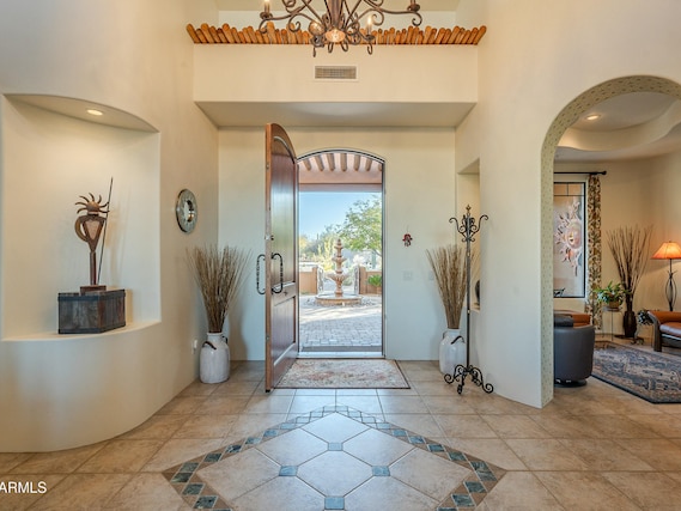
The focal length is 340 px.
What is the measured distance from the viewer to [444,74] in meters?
3.74

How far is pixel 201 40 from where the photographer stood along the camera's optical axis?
366cm

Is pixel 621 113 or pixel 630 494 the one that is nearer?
pixel 630 494

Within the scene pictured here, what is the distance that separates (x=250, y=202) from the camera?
4.44m

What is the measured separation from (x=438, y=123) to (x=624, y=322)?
448cm

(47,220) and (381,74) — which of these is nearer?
(47,220)

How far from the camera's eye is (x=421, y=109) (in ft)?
12.9

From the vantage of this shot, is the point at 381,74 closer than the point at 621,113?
Yes

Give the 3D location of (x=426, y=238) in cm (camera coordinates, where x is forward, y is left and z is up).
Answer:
(444, -111, 22)

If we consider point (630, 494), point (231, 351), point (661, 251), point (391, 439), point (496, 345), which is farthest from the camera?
point (661, 251)

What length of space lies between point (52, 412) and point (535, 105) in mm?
4411

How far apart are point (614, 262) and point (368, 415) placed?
5493mm

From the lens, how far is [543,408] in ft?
9.72

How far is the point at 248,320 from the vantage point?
14.4 ft

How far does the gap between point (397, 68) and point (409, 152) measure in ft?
3.39

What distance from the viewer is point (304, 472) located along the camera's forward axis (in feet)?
6.87

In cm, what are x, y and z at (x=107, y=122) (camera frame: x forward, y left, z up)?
(284, 191, 109)

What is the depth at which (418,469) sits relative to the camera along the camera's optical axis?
2.10 metres

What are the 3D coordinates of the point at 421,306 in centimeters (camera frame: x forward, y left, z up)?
(442, -105, -66)

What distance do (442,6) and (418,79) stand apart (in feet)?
4.44

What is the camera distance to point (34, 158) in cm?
253

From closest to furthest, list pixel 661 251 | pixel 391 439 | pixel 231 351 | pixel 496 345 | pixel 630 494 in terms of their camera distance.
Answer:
1. pixel 630 494
2. pixel 391 439
3. pixel 496 345
4. pixel 231 351
5. pixel 661 251

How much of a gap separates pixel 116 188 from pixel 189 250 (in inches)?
35.3
